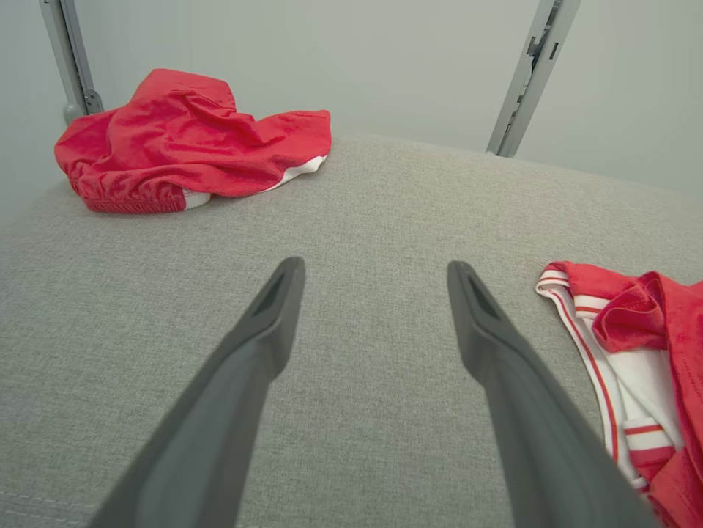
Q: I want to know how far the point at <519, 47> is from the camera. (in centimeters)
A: Estimated at 72.9 centimeters.
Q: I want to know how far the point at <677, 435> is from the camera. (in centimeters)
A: Estimated at 19.6 centimeters.
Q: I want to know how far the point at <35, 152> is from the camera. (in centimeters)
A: Estimated at 66.2 centimeters.
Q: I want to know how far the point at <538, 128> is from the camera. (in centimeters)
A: Estimated at 83.1 centimeters.
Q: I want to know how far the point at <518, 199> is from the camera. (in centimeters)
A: Estimated at 39.0 centimeters.
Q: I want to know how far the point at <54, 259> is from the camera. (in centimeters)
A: Estimated at 25.6 centimeters.
